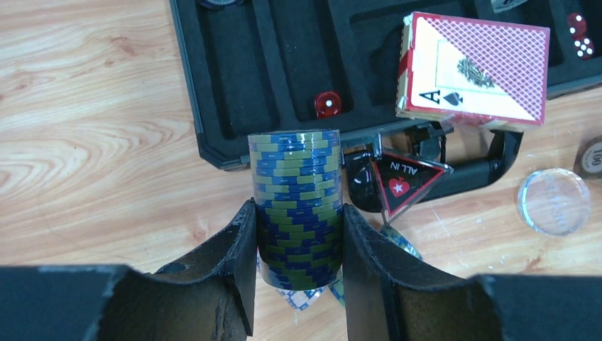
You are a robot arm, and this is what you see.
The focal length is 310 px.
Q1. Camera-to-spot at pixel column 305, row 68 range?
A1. 0.233 m.

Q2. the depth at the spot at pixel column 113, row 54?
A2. 0.263 m.

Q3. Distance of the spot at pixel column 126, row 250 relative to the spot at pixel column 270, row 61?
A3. 0.194 m.

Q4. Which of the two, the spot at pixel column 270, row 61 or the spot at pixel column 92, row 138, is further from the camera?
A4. The spot at pixel column 92, row 138.

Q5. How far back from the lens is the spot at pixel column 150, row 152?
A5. 0.259 m.

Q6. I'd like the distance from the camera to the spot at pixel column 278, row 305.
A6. 0.254 m.

